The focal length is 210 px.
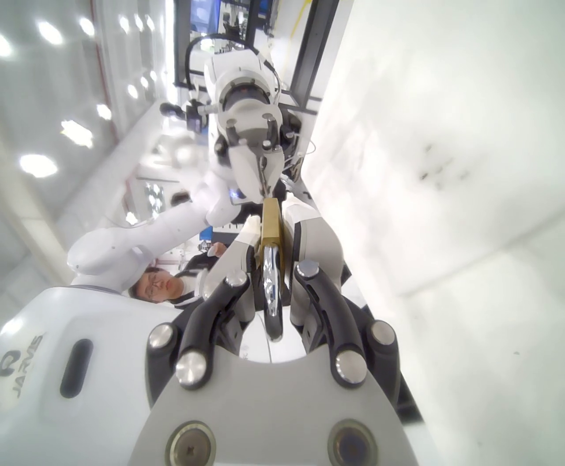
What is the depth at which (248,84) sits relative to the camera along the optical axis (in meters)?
0.26

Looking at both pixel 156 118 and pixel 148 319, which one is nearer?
pixel 148 319

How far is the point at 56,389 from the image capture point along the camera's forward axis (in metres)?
0.22

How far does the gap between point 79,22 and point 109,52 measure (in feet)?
2.34

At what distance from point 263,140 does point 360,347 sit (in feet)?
0.69

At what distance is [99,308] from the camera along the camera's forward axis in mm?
305

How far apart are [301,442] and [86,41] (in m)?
5.61

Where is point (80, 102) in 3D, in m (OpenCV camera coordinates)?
(-3.475, -2.107, 3.532)

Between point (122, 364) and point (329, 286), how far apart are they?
339 millimetres

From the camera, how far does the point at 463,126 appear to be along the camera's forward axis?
207mm

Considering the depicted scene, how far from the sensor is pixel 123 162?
455.5cm

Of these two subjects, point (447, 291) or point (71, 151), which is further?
point (71, 151)

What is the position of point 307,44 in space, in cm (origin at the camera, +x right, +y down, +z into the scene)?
(17.4, -102.5, 119.5)

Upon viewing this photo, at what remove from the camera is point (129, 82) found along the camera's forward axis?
14.695ft

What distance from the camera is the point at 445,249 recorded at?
0.725 ft

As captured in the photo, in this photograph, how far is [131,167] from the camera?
4.55 m

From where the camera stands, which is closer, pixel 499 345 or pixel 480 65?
pixel 499 345
